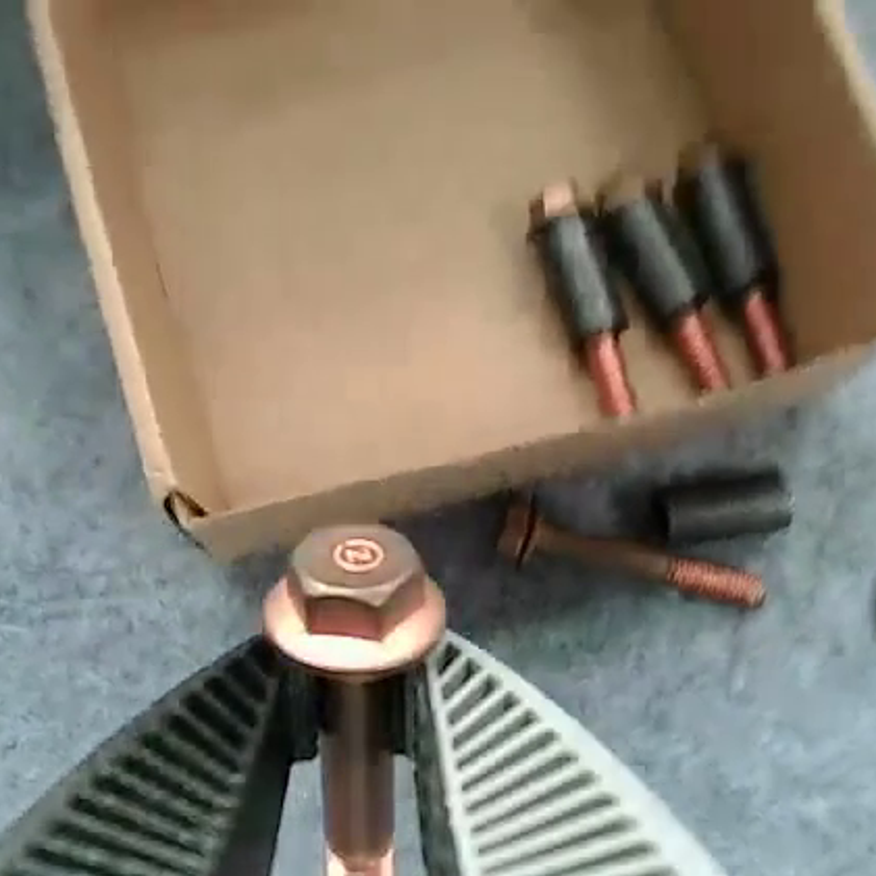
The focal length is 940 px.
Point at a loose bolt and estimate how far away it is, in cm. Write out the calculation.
Location: (627, 558)
Edge pixels: (503, 523), (747, 607)
Apparent size = √((747 - 503)² + (607 - 523)²) = 258 px
Physical size ≈ 6.8 cm
Distance = focal length · physical size / apparent size = 940 · 6.8 / 258 = 24.8 cm
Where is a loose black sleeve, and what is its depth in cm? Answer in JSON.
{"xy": [716, 506], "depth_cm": 24.3}
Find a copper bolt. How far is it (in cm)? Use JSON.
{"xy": [354, 783], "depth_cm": 12.3}
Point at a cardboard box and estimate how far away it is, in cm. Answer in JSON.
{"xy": [338, 252], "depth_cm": 27.6}
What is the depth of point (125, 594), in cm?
25.8
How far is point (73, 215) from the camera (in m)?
0.285
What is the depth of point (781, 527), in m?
0.246
